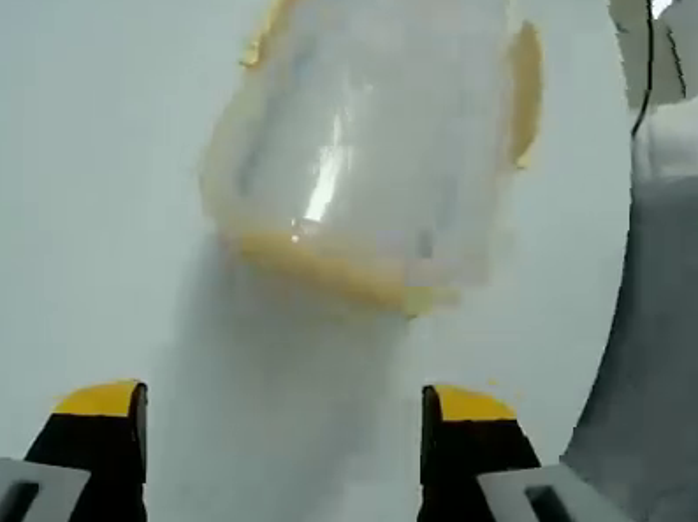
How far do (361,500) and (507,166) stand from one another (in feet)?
0.72

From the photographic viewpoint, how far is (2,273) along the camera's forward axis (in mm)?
157

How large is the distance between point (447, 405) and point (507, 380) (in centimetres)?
13.2

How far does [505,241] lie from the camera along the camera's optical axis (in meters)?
0.21

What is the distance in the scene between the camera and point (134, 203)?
0.18 meters

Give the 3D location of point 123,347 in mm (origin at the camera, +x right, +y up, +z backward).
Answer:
(-118, -50, -170)

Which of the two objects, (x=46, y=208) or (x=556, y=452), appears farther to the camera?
(x=556, y=452)

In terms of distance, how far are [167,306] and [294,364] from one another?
72 millimetres

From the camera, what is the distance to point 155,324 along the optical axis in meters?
0.17

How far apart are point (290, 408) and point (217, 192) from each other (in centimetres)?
12.1

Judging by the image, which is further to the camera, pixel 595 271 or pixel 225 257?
pixel 595 271

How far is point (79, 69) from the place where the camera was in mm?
174

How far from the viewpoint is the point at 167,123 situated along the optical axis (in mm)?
183

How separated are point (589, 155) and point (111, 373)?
34.8cm

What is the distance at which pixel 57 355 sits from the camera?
0.529 ft

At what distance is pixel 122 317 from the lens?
0.563 ft

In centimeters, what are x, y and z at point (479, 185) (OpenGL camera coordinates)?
(7.9, 4.3, -21.2)

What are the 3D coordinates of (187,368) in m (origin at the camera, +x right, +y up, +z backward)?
(-0.082, -0.058, -0.176)

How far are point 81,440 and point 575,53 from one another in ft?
1.25

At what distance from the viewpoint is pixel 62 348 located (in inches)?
6.40

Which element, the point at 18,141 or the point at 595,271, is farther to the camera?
the point at 595,271
